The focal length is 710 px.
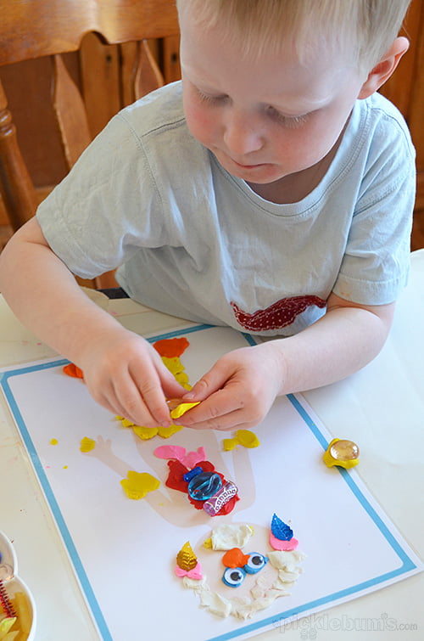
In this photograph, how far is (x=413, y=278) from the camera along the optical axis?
2.83ft

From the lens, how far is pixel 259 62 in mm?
479

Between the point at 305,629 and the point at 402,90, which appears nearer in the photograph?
the point at 305,629

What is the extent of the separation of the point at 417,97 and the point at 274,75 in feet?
4.44

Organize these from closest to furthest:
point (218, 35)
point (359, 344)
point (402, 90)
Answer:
point (218, 35)
point (359, 344)
point (402, 90)

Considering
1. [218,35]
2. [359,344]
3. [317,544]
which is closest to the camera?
[218,35]

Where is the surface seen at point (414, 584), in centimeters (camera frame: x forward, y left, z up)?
(55, -16, -20)

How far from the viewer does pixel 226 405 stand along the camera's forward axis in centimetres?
60

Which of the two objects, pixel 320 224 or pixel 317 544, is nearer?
pixel 317 544

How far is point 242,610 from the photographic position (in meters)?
0.52

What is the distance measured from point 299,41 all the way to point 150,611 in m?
0.41

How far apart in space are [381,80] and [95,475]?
422 millimetres

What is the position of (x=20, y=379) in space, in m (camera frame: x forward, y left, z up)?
(0.69, 0.19, -0.06)

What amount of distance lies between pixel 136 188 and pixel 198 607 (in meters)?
0.37

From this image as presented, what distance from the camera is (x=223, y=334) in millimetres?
777

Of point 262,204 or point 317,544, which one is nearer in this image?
point 317,544

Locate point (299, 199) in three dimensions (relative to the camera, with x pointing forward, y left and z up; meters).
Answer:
(0.73, -0.09, 0.13)

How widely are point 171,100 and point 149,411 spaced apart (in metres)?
0.30

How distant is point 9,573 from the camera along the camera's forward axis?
1.67 ft

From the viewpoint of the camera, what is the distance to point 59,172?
1.72m

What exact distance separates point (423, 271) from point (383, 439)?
29 centimetres

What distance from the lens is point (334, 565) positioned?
555 mm

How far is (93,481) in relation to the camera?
600 millimetres
